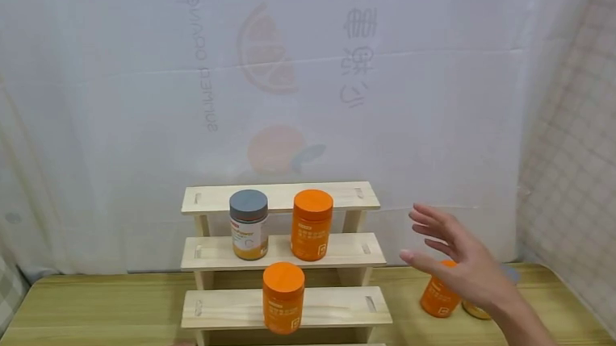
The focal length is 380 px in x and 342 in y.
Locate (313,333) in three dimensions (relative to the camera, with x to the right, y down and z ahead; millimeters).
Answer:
(8, 286, 599)

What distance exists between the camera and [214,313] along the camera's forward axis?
52.1 centimetres

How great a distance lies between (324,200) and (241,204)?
0.110m

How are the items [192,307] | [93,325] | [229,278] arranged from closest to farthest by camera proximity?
[192,307], [93,325], [229,278]

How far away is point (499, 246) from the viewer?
2.555ft

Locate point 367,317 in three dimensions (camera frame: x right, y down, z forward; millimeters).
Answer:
(82, 228, 545)

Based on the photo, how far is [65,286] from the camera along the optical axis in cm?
64.8

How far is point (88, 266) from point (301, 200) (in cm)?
48.7

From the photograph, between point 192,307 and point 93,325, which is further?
point 93,325

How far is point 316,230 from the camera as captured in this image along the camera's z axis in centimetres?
51.4

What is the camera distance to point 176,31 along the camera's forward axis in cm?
47.7

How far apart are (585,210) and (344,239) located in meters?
0.386

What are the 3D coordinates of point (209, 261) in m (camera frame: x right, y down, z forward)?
(-0.146, 0.146, 0.537)

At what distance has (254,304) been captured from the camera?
0.544 m

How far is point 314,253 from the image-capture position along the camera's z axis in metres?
0.533

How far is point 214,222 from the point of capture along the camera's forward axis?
2.145 ft

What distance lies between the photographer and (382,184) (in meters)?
0.687

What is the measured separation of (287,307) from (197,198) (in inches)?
9.06

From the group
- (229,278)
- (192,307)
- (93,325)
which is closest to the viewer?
(192,307)

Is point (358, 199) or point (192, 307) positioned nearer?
point (192, 307)

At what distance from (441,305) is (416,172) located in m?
0.251

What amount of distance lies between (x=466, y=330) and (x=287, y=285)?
0.377 m
